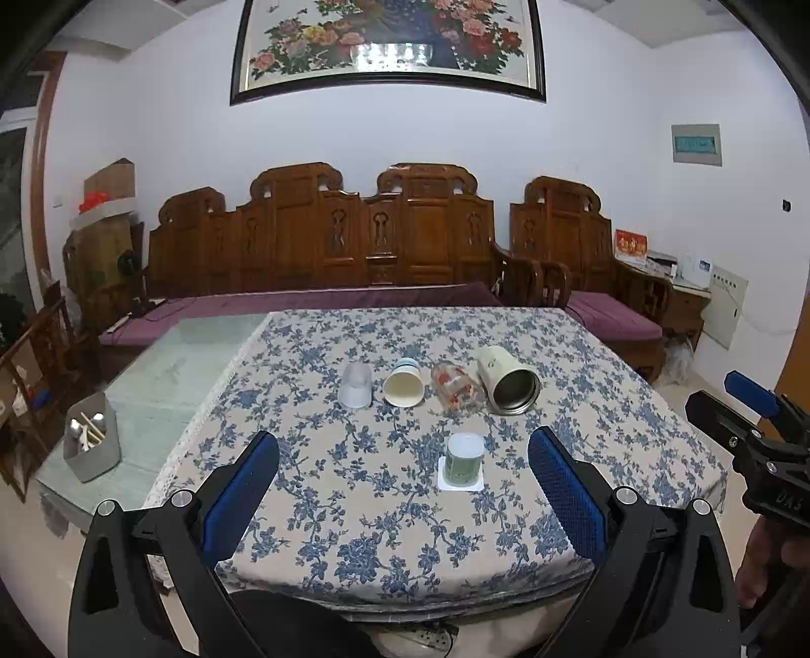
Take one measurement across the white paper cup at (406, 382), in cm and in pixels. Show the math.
Actual size ~ 6.5 cm
Edges: (384, 382), (422, 382)
Size in pixels = 422 - 384 = 38 px
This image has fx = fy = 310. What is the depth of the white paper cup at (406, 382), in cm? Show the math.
Distance from the camera = focal length * actual size / size in pixels = 310 * 6.5 / 38 = 53.0 cm
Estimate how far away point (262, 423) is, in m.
0.487
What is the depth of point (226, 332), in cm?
81.9
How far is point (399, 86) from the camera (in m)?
1.259
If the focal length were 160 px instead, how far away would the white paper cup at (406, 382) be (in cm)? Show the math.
Distance from the camera = focal length * actual size / size in pixels = 160 * 6.5 / 38 = 27.4 cm
